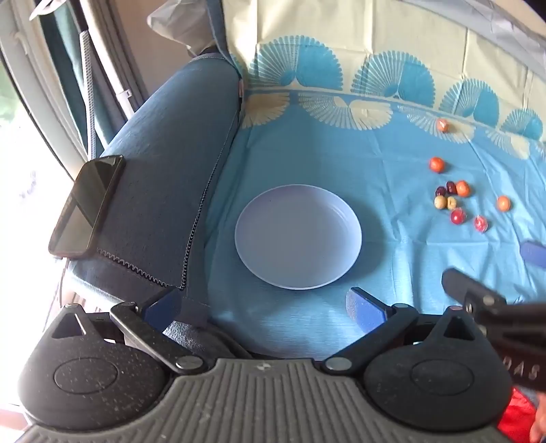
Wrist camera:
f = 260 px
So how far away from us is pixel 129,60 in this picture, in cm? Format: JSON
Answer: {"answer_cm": 72.2}
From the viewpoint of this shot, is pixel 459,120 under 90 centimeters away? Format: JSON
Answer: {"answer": true}
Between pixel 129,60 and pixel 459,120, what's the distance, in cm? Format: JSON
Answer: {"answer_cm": 118.4}
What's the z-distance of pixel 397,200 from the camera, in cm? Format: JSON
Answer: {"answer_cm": 43.0}
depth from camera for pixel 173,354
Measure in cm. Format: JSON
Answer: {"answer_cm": 6.4}
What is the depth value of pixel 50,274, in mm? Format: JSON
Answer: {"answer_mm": 747}
